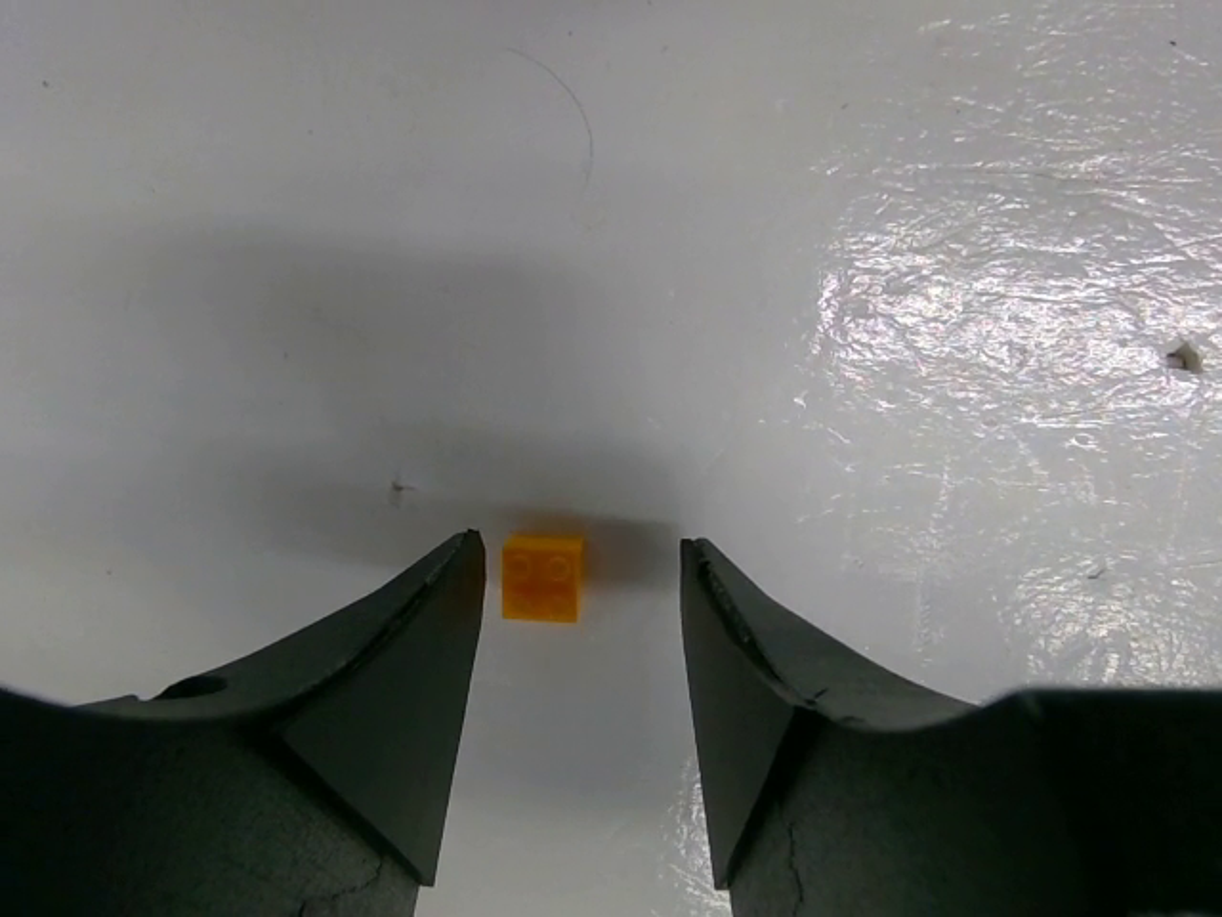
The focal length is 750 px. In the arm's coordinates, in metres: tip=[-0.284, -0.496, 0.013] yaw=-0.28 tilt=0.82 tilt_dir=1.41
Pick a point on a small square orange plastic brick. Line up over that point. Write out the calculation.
Small square orange plastic brick: at (541, 564)
Spot straight below the gripper: (579, 551)
Error right in the image ≈ -0.007 m
Error up in the image ≈ -0.003 m
Image right, in the arm's axes = (cos(yaw), sin(yaw)) = (cos(-0.28), sin(-0.28)) = (0.961, -0.276)
Image up, in the arm's axes = (-sin(yaw), cos(yaw)) = (0.276, 0.961)
Move = error right × image right + error up × image up = -0.007 × (0.961, -0.276) + (-0.003) × (0.276, 0.961) = (-0.008, -0.001) m
Target = tip + move = (-0.284, -0.496) + (-0.008, -0.001) = (-0.292, -0.497) m
Distance to move = √((-0.008)² + (-0.001)²) = 0.008 m
Lined up already (within 0.02 m)? 0.008 < 0.02, so yes
